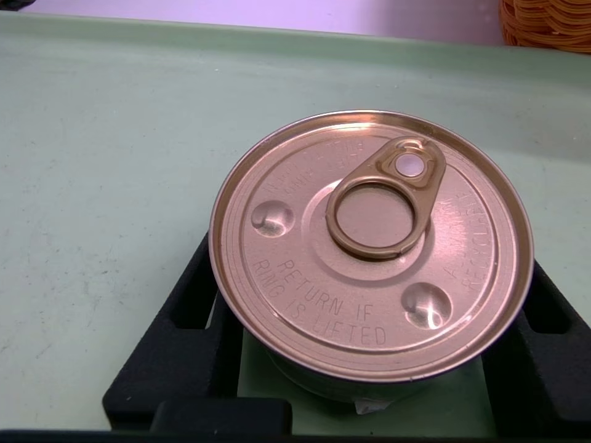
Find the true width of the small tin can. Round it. around 7 centimeters
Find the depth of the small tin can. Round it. around 8 centimeters
